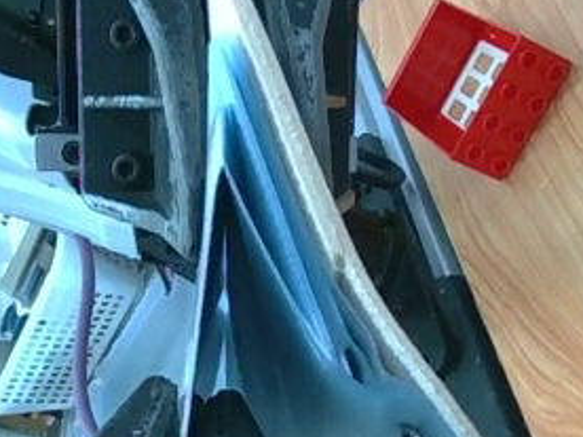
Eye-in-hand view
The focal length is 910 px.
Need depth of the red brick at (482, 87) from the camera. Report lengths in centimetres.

43.9 centimetres.

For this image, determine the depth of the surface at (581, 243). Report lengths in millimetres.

392 millimetres.

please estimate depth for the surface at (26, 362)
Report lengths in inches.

36.1 inches.

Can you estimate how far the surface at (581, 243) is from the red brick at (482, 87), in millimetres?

92 millimetres.

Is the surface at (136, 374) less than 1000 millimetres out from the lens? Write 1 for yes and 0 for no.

1

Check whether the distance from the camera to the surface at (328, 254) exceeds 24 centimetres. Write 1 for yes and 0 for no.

0

